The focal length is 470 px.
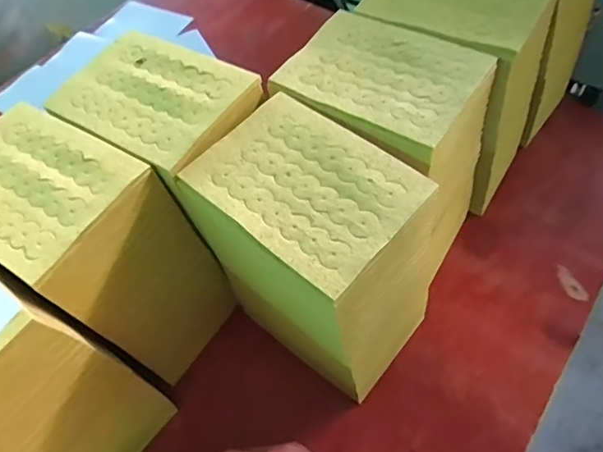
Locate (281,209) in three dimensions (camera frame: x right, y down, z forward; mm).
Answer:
(-15, -12, 341)

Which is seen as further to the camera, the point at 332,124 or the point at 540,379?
the point at 540,379

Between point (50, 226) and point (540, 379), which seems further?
point (540, 379)

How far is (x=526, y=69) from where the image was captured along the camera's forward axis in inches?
20.12

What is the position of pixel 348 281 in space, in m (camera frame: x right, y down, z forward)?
(0.030, 0.036, 0.301)

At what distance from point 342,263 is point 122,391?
23.3cm

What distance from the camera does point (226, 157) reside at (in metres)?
0.37

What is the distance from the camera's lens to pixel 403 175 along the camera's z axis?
34.2 centimetres

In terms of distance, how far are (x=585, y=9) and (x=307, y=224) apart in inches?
17.68

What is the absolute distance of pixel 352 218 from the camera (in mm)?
328

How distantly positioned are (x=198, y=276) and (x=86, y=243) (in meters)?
0.15

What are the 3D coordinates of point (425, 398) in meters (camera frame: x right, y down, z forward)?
(0.126, 0.174, 0.476)

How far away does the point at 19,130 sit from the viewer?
0.40 meters

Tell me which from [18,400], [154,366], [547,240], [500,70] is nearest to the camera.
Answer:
[18,400]

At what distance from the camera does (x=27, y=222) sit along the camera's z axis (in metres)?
0.34

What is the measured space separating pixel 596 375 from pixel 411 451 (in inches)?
47.07

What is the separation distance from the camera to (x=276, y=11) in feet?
2.73

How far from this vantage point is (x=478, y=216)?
58.6cm

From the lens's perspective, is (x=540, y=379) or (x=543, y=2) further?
(x=540, y=379)

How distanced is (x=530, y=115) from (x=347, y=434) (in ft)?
1.41

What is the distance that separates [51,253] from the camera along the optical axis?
0.33 m

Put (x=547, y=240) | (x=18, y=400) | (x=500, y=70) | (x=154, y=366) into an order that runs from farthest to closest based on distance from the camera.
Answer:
1. (x=547, y=240)
2. (x=154, y=366)
3. (x=500, y=70)
4. (x=18, y=400)

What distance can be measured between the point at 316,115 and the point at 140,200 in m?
0.15
